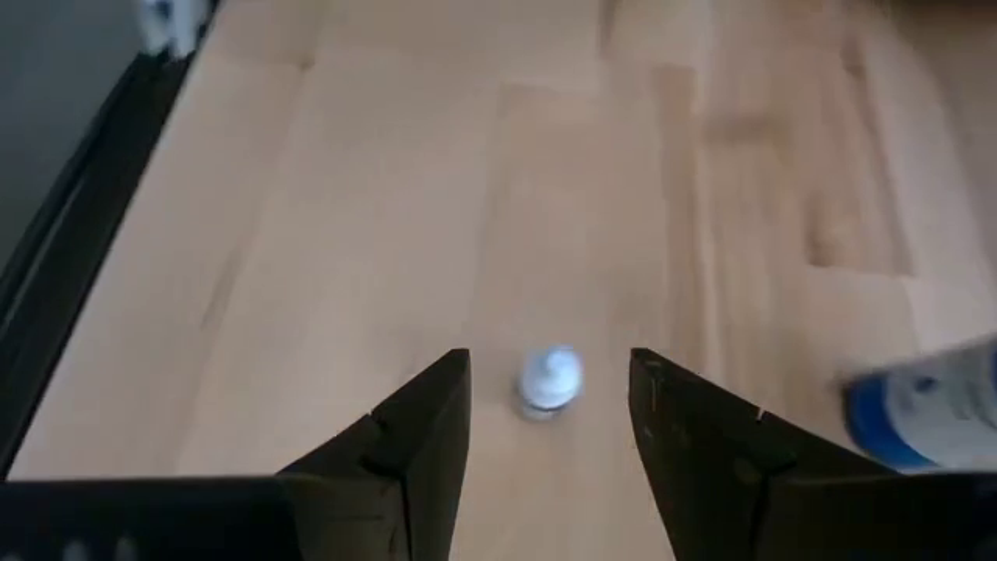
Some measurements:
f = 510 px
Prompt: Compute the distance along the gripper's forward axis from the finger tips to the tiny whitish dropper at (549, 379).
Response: Along where the gripper points, the separation between its tips and the tiny whitish dropper at (549, 379) is 23 millimetres.

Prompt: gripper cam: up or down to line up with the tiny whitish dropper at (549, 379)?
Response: To line up on the tiny whitish dropper at (549, 379), the camera view shows the gripper should go down.

